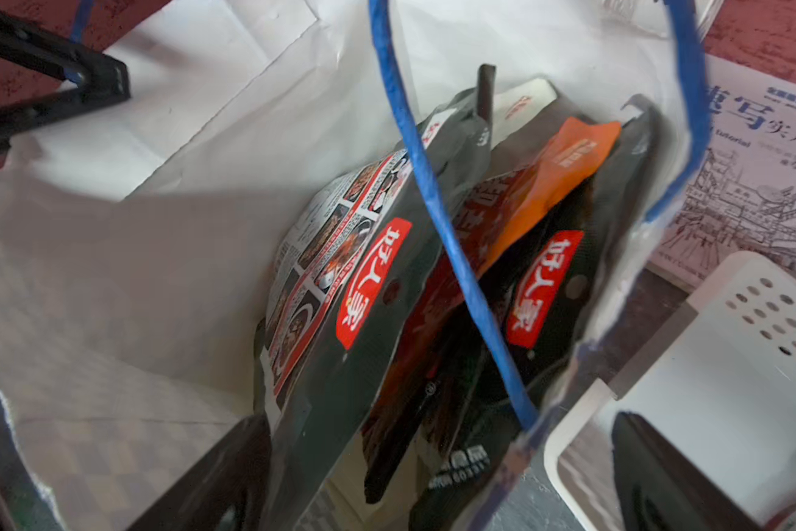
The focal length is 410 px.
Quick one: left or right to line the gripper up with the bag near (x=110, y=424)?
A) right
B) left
B)
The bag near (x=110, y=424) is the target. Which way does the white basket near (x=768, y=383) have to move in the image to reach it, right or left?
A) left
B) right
A)
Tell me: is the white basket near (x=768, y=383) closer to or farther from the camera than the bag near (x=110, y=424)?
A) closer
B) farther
B)
